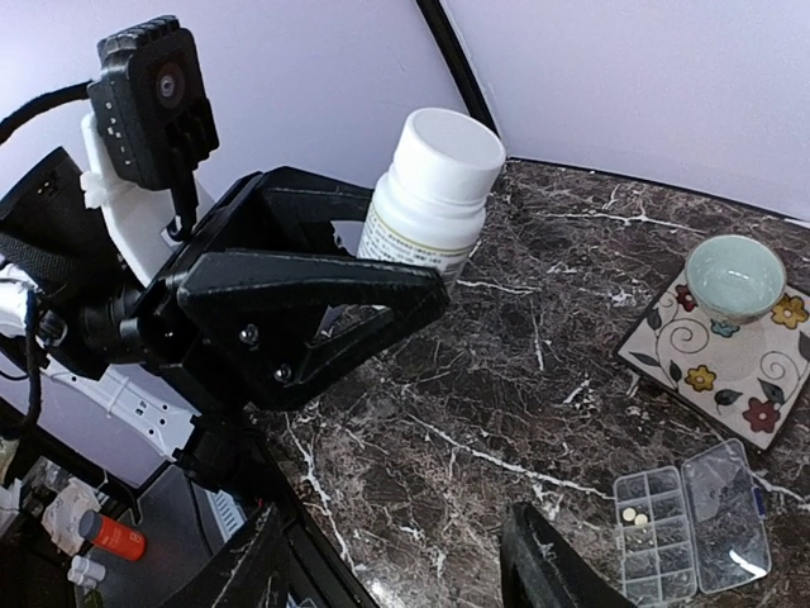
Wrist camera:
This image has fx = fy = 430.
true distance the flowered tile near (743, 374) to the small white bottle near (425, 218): 0.436 metres
